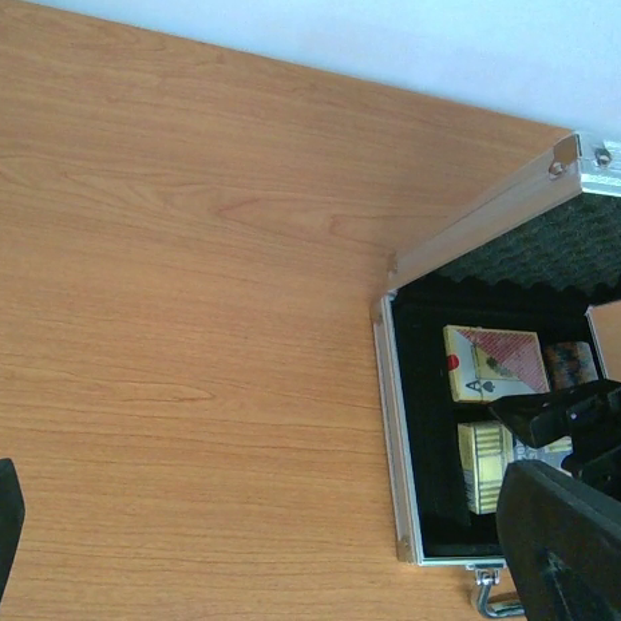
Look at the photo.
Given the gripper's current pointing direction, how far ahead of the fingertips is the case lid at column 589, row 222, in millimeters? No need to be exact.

about 211 millimeters

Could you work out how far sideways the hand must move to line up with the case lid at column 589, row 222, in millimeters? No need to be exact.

right: 184 millimeters

